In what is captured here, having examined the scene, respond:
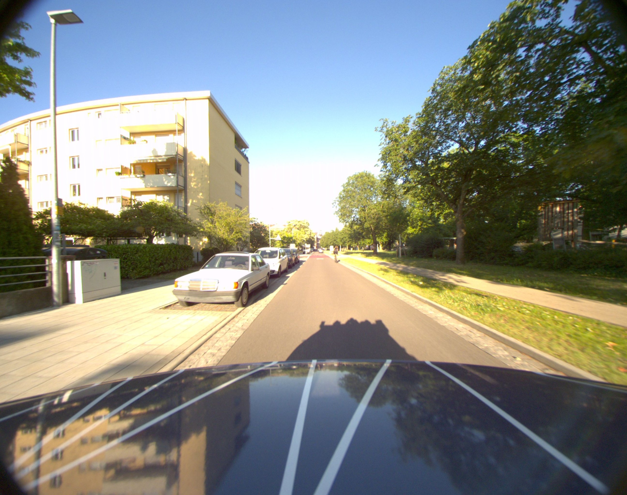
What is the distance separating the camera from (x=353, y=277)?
11.7 m

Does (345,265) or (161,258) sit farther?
(345,265)

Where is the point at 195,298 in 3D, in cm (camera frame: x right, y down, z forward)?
(-273, 112, 502)

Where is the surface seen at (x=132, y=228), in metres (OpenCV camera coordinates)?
(-8.60, -1.00, 10.40)

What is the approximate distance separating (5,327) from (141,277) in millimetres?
5611

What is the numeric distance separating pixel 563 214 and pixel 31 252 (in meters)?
26.7

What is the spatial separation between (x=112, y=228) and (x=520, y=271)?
1832 cm

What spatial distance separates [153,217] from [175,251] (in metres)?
2.16

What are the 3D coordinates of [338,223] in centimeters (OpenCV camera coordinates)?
(328, -374, 3100)

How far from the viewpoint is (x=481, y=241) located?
13070 mm

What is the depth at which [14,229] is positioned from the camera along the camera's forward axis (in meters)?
5.16

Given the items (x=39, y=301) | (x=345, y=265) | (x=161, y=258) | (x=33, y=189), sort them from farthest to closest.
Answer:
1. (x=33, y=189)
2. (x=345, y=265)
3. (x=161, y=258)
4. (x=39, y=301)

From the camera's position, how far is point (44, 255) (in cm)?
583

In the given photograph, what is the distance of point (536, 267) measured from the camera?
32.6 feet

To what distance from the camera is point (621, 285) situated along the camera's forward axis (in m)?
6.57

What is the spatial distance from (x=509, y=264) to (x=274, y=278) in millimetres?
12417

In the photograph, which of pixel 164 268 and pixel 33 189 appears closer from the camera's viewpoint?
pixel 164 268

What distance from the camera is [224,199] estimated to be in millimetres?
22963

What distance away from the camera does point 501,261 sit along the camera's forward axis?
485 inches

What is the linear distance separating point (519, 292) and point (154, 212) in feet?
51.4

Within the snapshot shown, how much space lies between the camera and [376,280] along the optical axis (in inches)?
422

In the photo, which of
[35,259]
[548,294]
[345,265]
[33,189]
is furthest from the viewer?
[33,189]

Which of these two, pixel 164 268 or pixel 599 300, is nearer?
pixel 599 300
